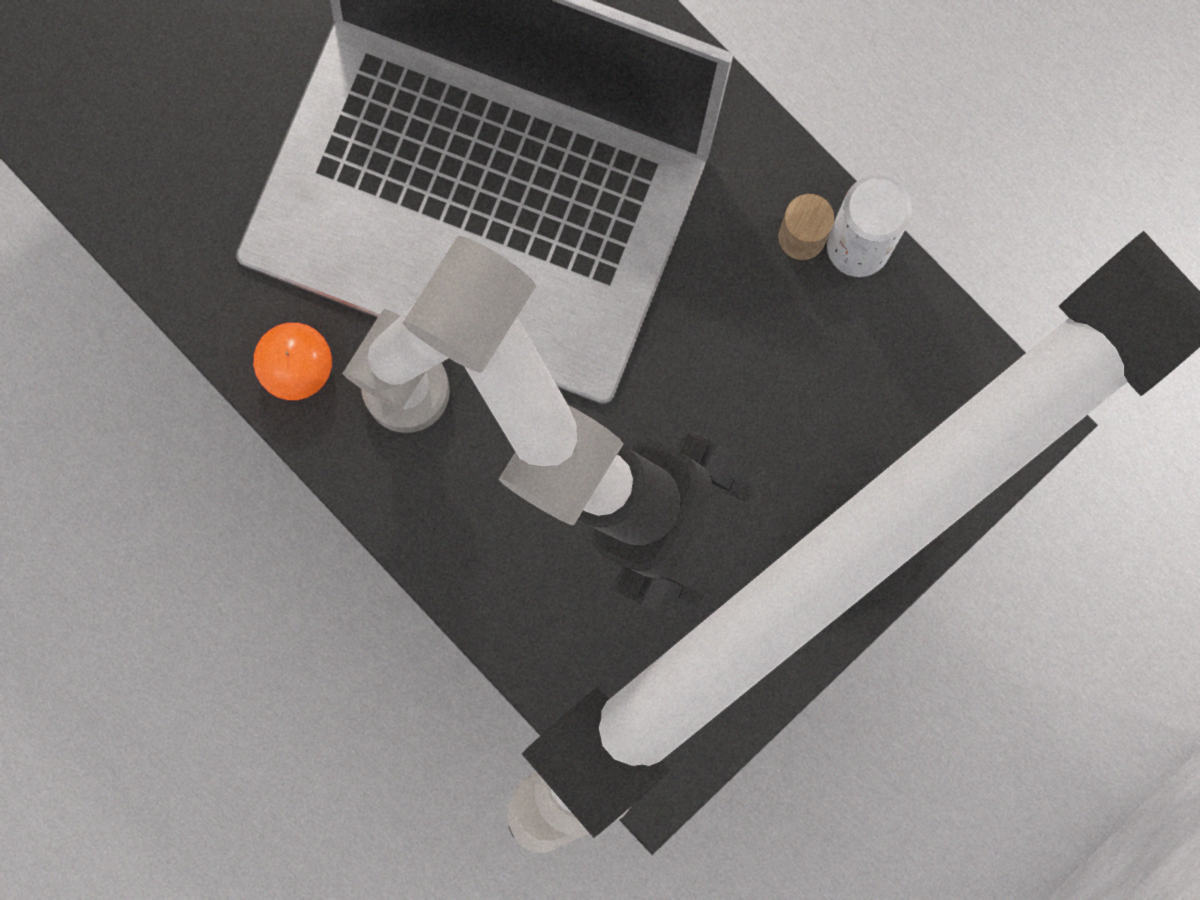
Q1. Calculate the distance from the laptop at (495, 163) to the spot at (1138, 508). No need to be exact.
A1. 1.0 m.

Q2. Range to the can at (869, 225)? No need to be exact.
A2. 1.8 m.

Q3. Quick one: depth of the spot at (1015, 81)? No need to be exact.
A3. 2.6 m.

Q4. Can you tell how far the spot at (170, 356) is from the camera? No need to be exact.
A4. 2.5 m.

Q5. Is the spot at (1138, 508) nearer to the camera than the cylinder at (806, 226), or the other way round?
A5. The cylinder at (806, 226).

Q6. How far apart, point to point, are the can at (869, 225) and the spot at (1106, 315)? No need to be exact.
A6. 0.5 m.

